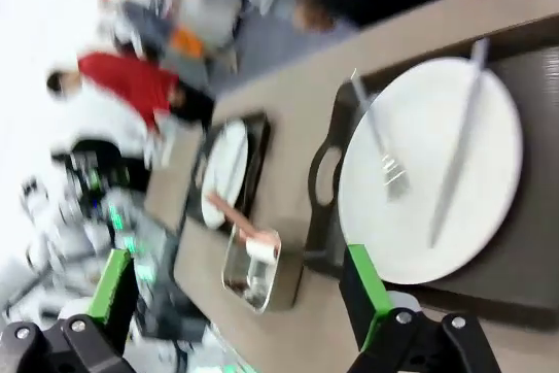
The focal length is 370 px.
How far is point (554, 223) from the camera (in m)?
0.241
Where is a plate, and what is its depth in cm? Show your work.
Position in the image: (228, 160)
Endpoints: (211, 228), (238, 120)
Span in pixels = sqrt((238 - 211)**2 + (228 - 120)**2) = 111 px
Real span ~ 27.6 cm
Distance from the camera = focal length * real span / span in pixels = 370 * 27.6 / 111 = 92.0 cm
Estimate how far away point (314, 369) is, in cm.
45.7
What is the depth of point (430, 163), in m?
0.397
